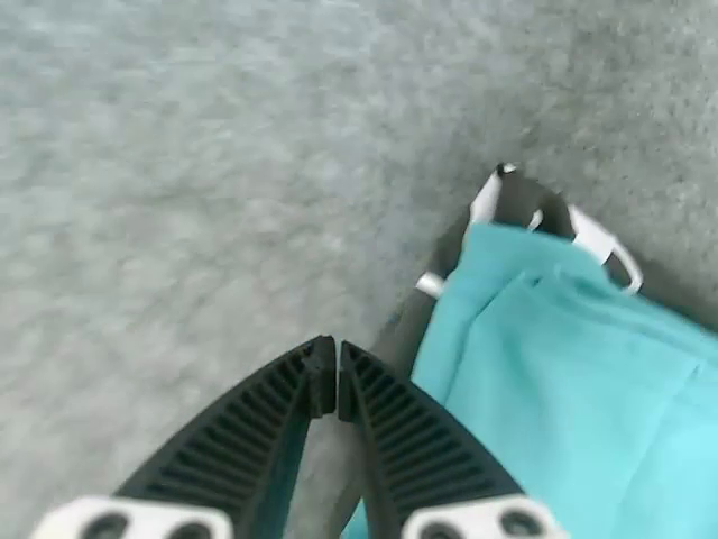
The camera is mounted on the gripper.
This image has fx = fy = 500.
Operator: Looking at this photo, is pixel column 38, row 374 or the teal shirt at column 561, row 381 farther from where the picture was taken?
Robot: pixel column 38, row 374
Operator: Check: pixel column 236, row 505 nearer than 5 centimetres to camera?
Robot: no
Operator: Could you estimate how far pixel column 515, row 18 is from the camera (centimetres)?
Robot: 19 centimetres
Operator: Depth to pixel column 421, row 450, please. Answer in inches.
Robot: 4 inches
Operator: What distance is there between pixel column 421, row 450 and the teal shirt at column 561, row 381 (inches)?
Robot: 4 inches
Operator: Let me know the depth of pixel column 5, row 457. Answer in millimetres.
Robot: 203 millimetres
